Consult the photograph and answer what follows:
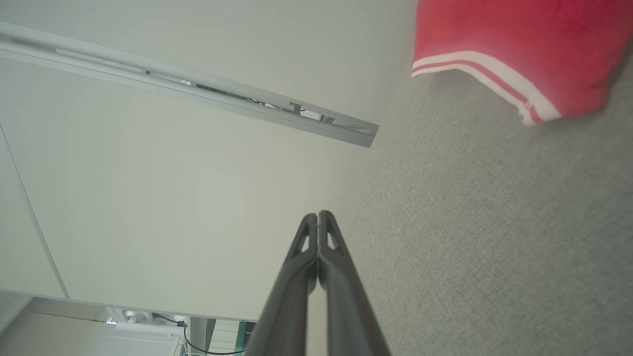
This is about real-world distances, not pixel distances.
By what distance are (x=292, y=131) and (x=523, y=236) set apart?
59.3cm

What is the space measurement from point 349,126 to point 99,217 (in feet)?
2.746

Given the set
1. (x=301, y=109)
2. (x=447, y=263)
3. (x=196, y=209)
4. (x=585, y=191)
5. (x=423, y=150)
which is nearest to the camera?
(x=585, y=191)

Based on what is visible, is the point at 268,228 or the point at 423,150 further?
the point at 268,228

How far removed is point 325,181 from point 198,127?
0.380 meters

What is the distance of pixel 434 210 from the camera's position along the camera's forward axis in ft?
0.662

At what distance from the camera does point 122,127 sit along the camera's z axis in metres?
0.633

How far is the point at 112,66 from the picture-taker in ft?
1.844

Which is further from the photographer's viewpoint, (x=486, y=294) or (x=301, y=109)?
(x=301, y=109)

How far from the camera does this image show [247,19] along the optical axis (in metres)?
0.527

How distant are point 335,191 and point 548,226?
0.636 meters

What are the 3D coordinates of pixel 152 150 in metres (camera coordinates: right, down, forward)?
(-0.455, -0.133, 0.667)

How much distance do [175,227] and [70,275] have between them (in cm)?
51.3

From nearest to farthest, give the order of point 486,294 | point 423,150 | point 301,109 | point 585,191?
point 585,191
point 486,294
point 423,150
point 301,109

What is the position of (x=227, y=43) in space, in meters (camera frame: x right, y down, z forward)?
(-0.204, -0.356, 0.549)

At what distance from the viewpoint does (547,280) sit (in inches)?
4.59

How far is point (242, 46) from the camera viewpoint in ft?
1.818

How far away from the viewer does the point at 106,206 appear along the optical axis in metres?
0.747

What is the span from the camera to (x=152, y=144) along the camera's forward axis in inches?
25.87

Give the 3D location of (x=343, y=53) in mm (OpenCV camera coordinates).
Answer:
(64, -342, 569)

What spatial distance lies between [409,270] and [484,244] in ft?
0.240

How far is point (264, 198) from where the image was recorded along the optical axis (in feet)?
2.477

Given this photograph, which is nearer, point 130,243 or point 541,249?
point 541,249
